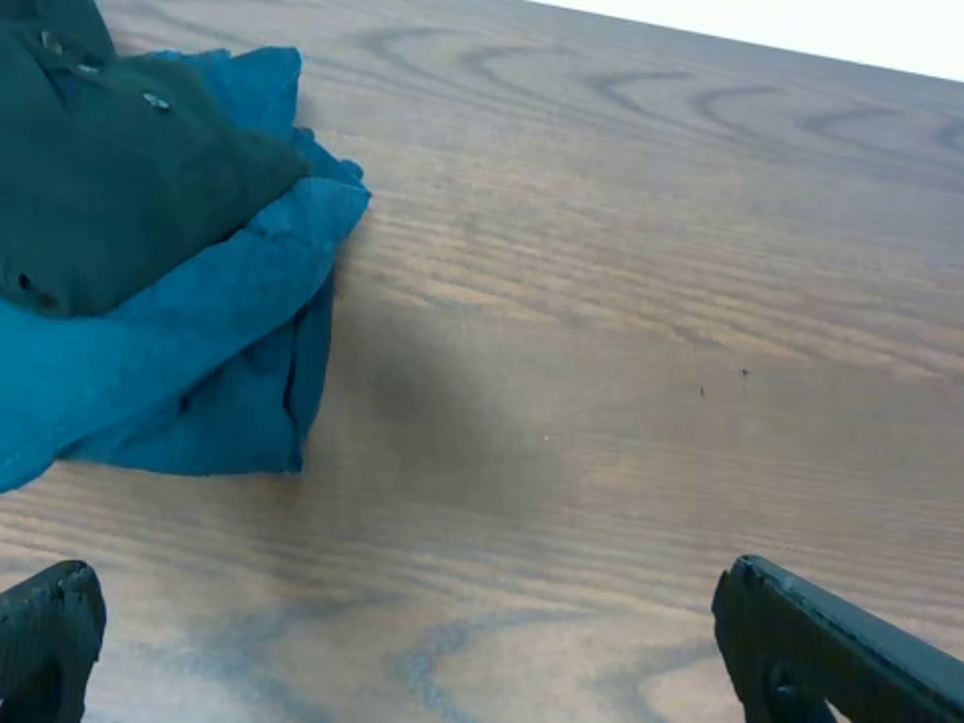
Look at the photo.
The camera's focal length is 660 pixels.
**Question:** In the approach direction, what's the distance between the fingertips and the dark cloth at (57, 149)? In centimetres, please.
**Answer:** 21.7

**Question:** What left-right and up-down translation of the end effector aligns it with the dark cloth at (57, 149), leaving depth alone? In centimetres, please. Count right and down as positive.
**Answer:** [-15.2, -3.2]

